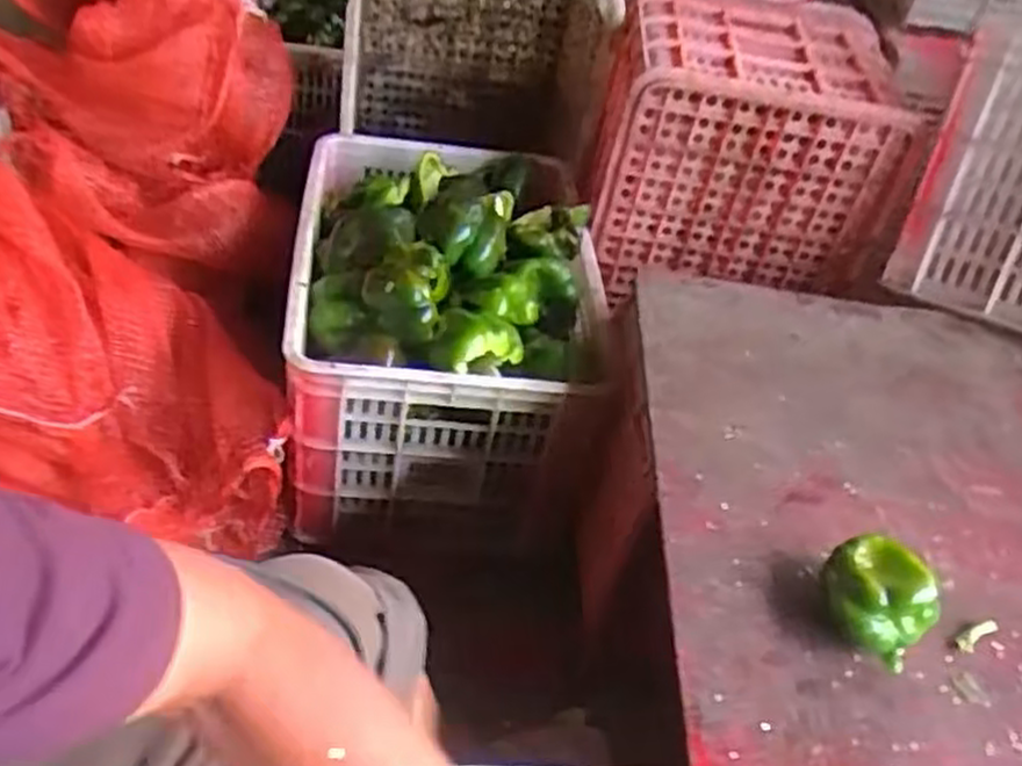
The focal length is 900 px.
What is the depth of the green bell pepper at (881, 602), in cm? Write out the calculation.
Endpoints: (827, 556), (929, 632)
Physical size ≈ 9.5 cm
Apparent size = √((929 - 827)² + (632 - 556)²) = 127 px
Depth = focal length × physical size / apparent size = 900 × 9.5 / 127 = 67.3 cm
